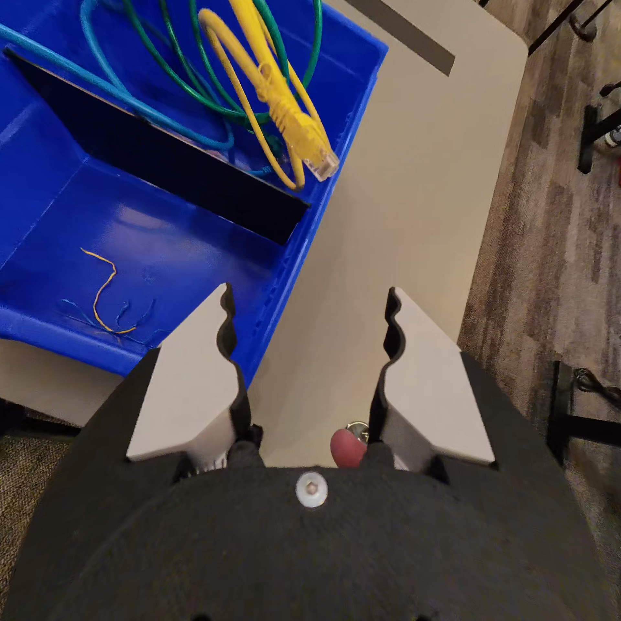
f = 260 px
In terms of distance to the camera, between the spot at pixel x=342, y=255 and the spot at pixel x=1, y=446 the larger belongs to the spot at pixel x=1, y=446.
The spot at pixel x=342, y=255 lies at a distance from the spot at pixel x=530, y=312 of about 1.425 metres.
From where the picture was taken, the spot at pixel x=183, y=312 is about 0.221 metres away.
From the viewpoint of this photo, the spot at pixel x=530, y=312 is 1.259 metres away.
The distance from the camera to the spot at pixel x=325, y=294 comes out to 0.262 metres.
